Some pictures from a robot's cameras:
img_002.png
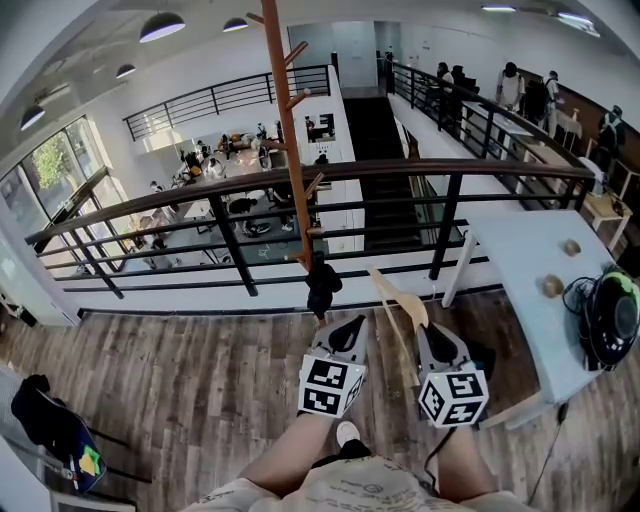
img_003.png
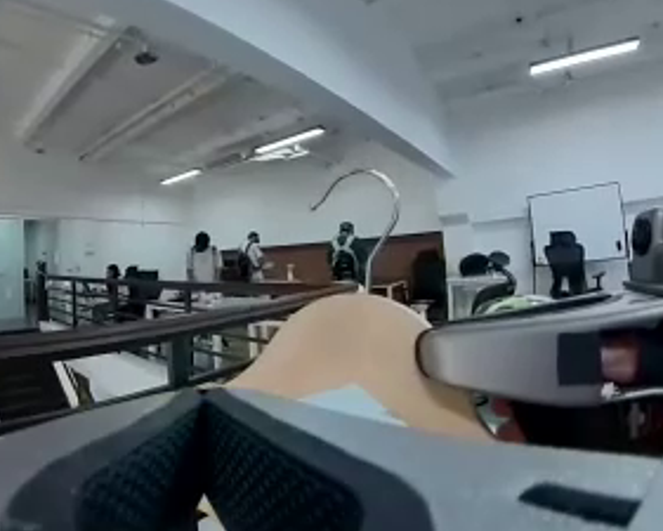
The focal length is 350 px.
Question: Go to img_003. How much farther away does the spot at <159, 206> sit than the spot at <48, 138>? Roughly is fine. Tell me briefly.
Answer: Around 1.5 m deeper.

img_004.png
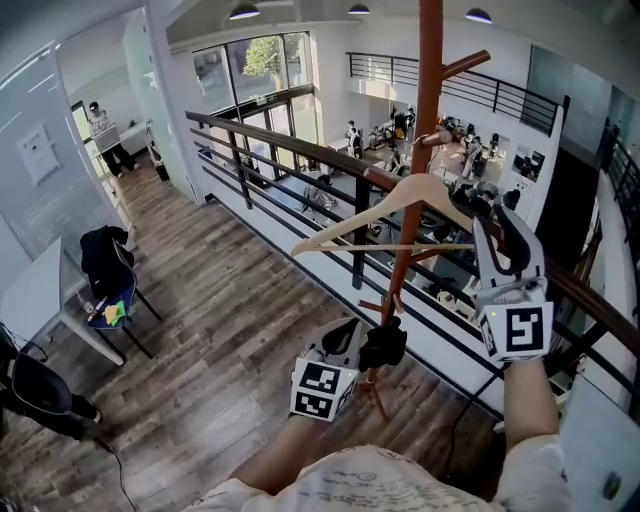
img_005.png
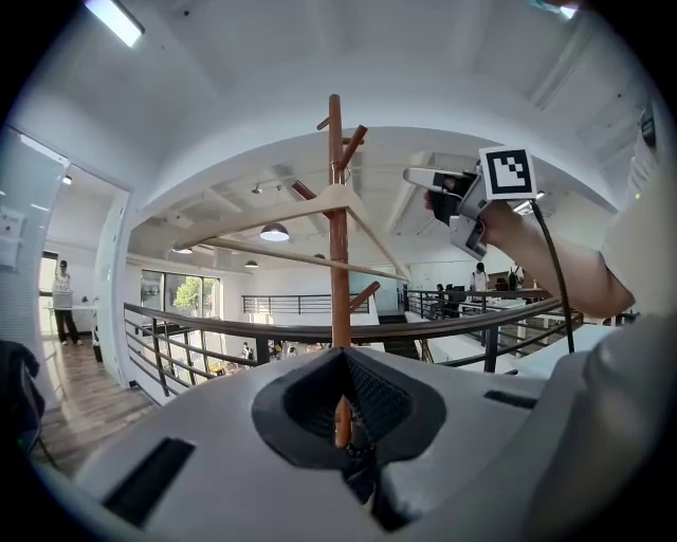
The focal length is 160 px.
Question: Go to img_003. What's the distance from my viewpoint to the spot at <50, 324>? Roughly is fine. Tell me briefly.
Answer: Its depth is about 4.5 m.

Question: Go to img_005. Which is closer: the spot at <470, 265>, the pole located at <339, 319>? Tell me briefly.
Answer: Should be the pole located at <339, 319>.

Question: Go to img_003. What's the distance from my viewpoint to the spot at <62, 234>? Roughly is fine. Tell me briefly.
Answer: It's 4.8 m away.

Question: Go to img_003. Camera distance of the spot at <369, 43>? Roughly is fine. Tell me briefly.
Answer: About 2.8 m.

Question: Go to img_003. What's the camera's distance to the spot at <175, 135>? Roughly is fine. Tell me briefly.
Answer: That's 5.1 m.

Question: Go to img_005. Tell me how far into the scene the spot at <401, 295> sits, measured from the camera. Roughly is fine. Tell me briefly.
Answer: 5.9 m from the camera.

